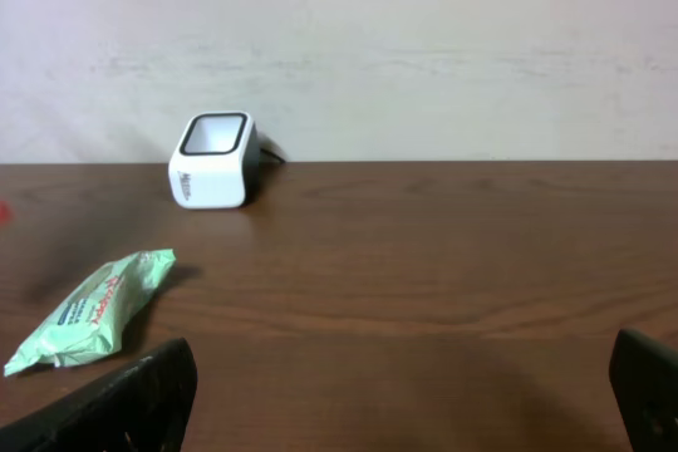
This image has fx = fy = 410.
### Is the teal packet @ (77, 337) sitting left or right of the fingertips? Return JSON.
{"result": "left"}

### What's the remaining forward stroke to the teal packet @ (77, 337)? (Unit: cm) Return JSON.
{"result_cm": 15.2}

